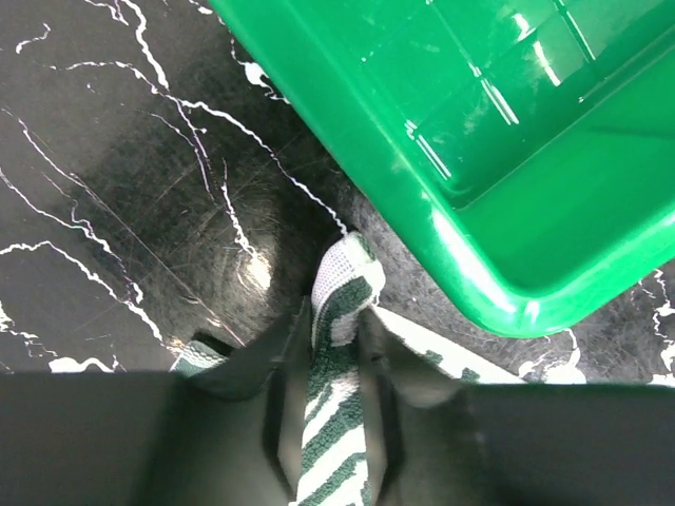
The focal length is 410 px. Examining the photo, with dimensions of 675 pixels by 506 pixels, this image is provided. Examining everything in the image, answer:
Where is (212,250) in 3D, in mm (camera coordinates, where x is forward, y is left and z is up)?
(145, 45, 2)

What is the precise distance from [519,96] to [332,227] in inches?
2.89

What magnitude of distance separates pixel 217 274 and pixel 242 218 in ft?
0.075

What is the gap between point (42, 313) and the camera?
0.495ft

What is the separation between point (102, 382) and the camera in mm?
33

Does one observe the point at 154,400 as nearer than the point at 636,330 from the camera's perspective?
Yes

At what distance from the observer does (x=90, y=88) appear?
128 mm

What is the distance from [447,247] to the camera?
0.265 ft

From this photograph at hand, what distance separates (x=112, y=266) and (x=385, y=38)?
12.0 centimetres

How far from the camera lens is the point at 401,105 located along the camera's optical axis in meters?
0.130

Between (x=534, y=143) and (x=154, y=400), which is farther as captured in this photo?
(x=534, y=143)

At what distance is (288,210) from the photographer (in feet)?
0.462

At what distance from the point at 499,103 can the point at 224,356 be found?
13.2 cm

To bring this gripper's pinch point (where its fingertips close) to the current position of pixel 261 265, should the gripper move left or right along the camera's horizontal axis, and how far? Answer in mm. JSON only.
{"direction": "left", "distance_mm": 26}

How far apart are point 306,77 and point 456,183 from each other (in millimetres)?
81

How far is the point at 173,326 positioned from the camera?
0.153 m

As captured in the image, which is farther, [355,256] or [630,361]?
[630,361]

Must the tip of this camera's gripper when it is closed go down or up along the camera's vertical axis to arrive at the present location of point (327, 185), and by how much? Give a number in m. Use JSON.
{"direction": "up", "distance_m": 0.043}

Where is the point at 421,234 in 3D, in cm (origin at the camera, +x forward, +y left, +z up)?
(8.0, -1.6, 0.4)

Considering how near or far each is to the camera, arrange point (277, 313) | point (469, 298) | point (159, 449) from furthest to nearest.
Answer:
point (277, 313), point (469, 298), point (159, 449)

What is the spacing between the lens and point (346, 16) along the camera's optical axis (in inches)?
4.77

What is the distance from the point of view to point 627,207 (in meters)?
0.087

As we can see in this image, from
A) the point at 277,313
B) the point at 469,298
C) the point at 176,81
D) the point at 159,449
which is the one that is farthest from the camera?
the point at 277,313

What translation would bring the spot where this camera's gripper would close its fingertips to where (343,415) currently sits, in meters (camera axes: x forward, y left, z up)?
(0.005, -0.003, -0.041)

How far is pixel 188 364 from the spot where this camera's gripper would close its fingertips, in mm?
61

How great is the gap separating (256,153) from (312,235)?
0.033 m

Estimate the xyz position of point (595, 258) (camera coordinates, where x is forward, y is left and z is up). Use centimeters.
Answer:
(8.3, -5.2, 0.0)
